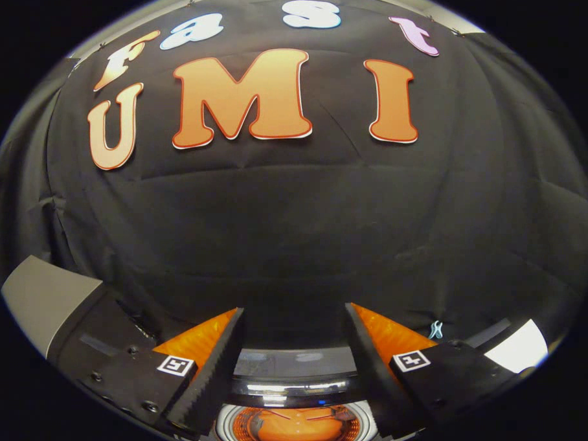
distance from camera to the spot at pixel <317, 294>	69 centimetres
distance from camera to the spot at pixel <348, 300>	72 centimetres
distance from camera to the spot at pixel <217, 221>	58 centimetres
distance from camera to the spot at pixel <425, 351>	6 centimetres
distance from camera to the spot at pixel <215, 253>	62 centimetres
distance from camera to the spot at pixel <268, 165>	52 centimetres
